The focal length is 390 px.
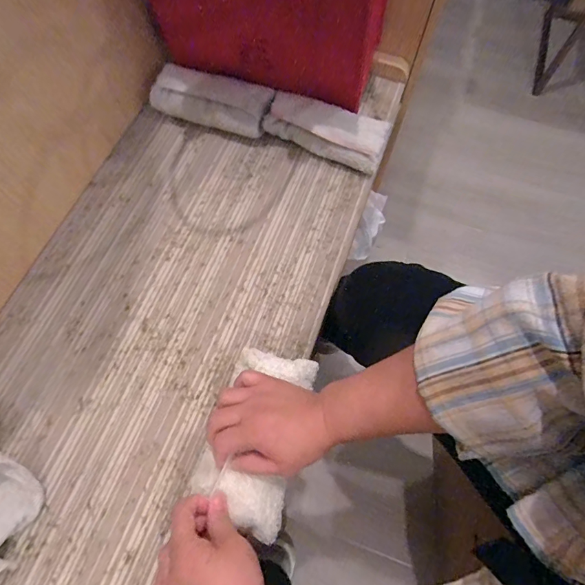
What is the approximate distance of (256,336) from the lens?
0.477 m

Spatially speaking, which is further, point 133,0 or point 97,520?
point 133,0

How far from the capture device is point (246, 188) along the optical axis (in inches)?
22.19

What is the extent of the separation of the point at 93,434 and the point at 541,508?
0.435m

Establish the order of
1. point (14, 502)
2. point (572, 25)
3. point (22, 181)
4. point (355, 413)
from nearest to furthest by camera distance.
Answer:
1. point (355, 413)
2. point (14, 502)
3. point (22, 181)
4. point (572, 25)

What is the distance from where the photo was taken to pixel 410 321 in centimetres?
43.5

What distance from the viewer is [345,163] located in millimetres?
572

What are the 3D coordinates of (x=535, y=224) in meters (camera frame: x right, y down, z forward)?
(0.660, -0.186, 1.051)

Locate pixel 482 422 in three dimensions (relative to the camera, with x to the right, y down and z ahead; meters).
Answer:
(0.139, 0.094, 0.282)

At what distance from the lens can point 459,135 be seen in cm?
117.8

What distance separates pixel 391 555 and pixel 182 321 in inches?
25.05

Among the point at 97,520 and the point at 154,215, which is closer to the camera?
the point at 97,520

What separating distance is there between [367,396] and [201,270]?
28.3 cm

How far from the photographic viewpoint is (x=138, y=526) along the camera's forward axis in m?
0.396

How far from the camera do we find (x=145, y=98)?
58.7 centimetres

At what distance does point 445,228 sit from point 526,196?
0.258 m

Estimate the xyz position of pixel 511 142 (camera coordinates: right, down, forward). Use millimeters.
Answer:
(663, -453, 1173)

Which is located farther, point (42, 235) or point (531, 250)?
point (531, 250)

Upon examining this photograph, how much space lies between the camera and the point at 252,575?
303mm

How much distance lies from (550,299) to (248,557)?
0.301 m

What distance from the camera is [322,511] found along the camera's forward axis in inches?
30.51

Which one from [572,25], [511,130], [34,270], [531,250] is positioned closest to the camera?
[34,270]

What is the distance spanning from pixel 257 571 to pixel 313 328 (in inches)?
9.97
